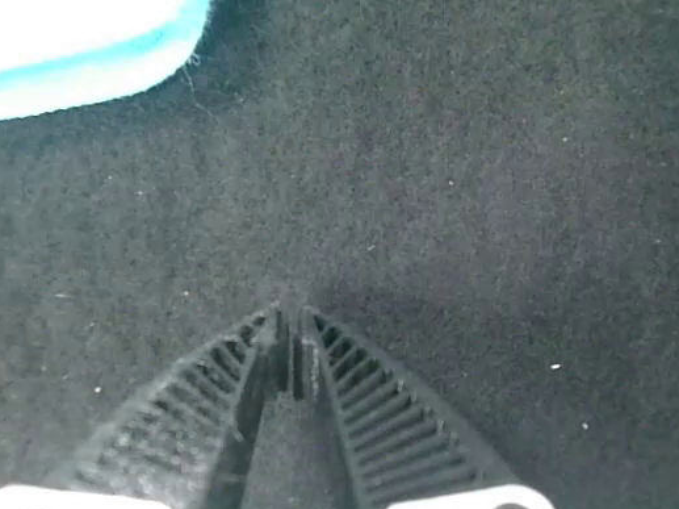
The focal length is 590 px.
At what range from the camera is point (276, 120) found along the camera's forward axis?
153mm

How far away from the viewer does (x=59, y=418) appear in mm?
154

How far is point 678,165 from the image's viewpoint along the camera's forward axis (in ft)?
0.476

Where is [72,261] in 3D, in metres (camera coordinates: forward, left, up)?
(0.156, 0.070, -0.002)

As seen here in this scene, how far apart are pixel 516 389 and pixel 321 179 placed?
0.233 feet

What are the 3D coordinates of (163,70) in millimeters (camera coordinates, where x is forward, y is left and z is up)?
(150, 45, 47)

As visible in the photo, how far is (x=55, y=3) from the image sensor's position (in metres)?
0.146

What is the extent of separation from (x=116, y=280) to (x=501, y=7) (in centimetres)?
12.2

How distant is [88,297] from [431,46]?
0.110 meters

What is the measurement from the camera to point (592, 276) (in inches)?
5.70

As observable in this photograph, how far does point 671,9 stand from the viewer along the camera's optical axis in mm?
148

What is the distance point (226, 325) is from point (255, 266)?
0.055 feet

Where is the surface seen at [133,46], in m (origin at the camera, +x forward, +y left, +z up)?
(0.146, 0.051, 0.051)

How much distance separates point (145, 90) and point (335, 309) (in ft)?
0.249

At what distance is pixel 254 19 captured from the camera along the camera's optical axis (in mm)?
154

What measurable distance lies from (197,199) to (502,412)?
0.093 meters

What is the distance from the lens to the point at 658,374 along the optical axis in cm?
14.3

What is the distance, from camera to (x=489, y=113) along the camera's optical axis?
0.149 metres
